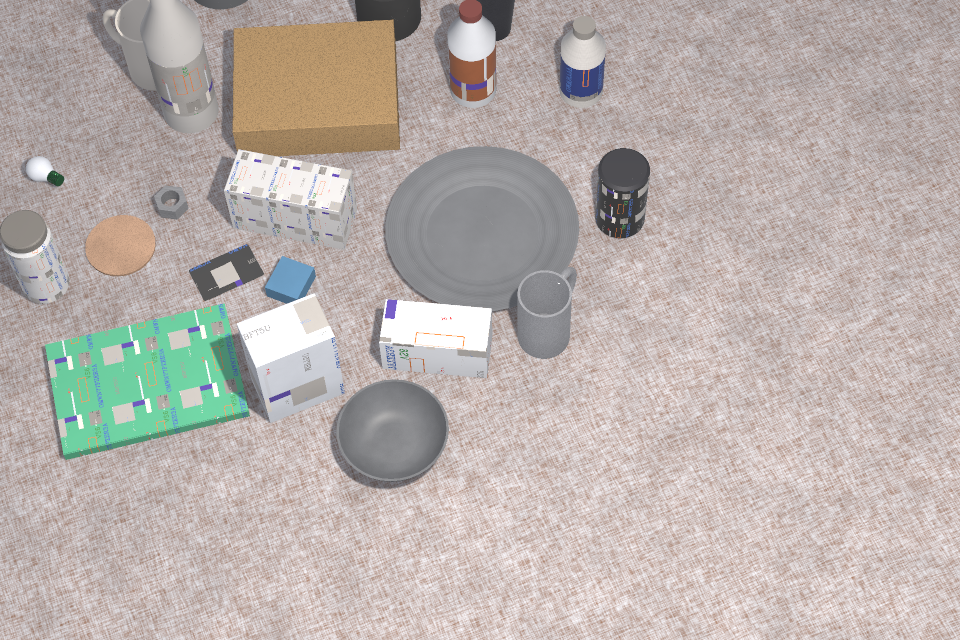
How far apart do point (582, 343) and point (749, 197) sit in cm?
31.6

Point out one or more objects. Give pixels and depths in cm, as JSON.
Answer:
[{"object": "box", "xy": [292, 357], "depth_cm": 225.2}, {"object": "block", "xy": [290, 280], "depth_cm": 244.0}]

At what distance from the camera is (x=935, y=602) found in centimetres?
223.9

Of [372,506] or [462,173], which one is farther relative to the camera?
[462,173]

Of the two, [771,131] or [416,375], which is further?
[771,131]

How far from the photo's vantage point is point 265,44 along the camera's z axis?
2.574 meters

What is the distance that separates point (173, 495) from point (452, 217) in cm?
52.3

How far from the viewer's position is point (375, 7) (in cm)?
258.8

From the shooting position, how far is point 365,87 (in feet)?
8.322

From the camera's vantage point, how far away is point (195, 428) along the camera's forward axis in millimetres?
2364

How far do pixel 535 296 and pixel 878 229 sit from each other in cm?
47.5

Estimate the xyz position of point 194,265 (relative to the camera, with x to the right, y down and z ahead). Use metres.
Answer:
(-0.375, -0.072, 2.481)

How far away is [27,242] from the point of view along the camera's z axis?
2337 millimetres

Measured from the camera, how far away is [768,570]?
7.420ft

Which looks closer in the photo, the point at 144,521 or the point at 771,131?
the point at 144,521

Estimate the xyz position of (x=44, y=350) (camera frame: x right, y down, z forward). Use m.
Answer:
(-0.559, 0.039, 2.423)

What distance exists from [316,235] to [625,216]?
1.326 ft

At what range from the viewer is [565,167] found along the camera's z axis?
8.352ft
